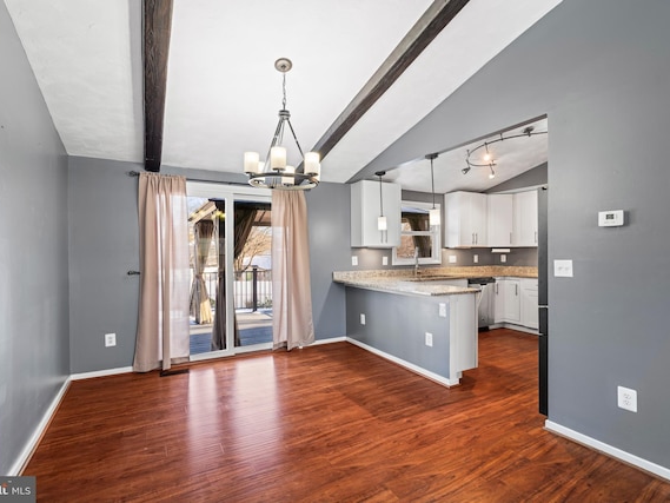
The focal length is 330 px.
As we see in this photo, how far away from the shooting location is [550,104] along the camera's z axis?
2.43 m

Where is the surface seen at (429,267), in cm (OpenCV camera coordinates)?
(166, 29, 580)

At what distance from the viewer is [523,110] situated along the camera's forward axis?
2593mm

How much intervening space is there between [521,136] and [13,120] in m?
4.67

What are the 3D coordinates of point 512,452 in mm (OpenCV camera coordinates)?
(1159, 1313, 2156)

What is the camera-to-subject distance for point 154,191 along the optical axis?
3.67 metres

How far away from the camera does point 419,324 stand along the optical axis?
3534 mm

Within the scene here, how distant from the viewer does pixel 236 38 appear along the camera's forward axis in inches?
96.1

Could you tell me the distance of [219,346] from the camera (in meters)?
4.18

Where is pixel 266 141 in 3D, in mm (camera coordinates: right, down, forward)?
(-771, -1237, 3695)

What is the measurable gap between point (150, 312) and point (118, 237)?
90 centimetres

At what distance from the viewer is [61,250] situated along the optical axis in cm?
311

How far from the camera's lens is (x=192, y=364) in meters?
3.87

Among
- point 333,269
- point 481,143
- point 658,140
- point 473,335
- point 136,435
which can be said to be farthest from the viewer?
point 333,269

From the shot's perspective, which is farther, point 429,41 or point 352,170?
point 352,170

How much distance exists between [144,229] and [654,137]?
4.35 m

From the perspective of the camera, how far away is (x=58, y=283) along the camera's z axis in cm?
296

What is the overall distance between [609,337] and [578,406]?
55 centimetres

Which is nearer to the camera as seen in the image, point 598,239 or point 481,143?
point 598,239

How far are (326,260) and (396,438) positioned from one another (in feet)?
9.10

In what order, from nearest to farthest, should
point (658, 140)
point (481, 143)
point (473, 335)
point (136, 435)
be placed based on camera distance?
point (658, 140)
point (136, 435)
point (473, 335)
point (481, 143)

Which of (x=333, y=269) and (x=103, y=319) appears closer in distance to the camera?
(x=103, y=319)

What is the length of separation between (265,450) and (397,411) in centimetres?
111
